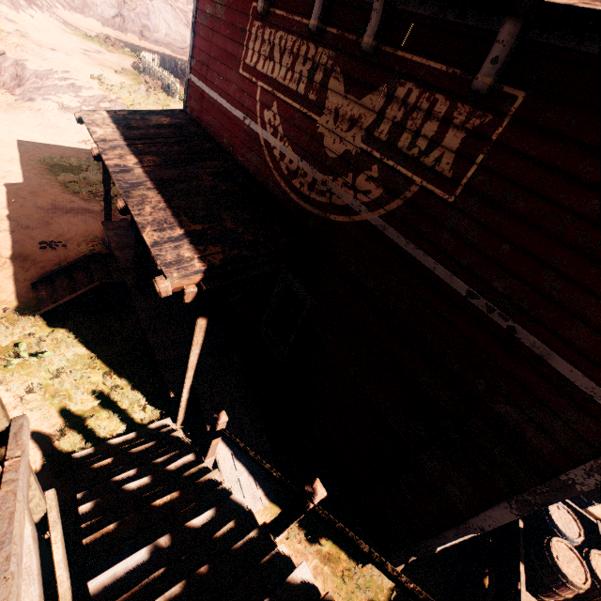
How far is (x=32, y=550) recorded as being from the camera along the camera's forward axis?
183 centimetres

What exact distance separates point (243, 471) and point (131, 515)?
225 centimetres

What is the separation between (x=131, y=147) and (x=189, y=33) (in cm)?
3860

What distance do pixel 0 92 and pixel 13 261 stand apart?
13.6m

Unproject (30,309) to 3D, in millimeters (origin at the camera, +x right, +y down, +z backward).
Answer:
(-6117, 202, -6809)

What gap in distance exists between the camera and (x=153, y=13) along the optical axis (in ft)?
99.2

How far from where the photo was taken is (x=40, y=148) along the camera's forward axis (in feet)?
39.6

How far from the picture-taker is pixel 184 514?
3.60m

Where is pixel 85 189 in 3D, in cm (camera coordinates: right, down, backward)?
(-783, -406, -1096)

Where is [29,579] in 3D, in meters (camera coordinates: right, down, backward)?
(-1.57, 1.62, -1.75)

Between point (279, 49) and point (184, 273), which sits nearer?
point (184, 273)

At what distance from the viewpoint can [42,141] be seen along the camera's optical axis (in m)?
12.6

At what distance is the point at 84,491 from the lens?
4035 millimetres

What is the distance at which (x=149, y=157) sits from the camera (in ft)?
18.7

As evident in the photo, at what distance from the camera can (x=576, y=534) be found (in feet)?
16.4

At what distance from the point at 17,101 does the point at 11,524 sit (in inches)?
817

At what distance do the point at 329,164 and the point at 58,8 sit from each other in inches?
1463

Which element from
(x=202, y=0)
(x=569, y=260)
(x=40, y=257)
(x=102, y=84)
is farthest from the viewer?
(x=102, y=84)

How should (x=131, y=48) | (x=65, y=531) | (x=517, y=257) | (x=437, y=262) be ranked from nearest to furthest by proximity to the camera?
(x=517, y=257)
(x=437, y=262)
(x=65, y=531)
(x=131, y=48)

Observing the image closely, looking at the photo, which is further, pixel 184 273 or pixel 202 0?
pixel 202 0

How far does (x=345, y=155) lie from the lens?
4109 millimetres

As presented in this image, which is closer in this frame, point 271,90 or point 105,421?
point 271,90

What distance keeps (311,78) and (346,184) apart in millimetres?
1693
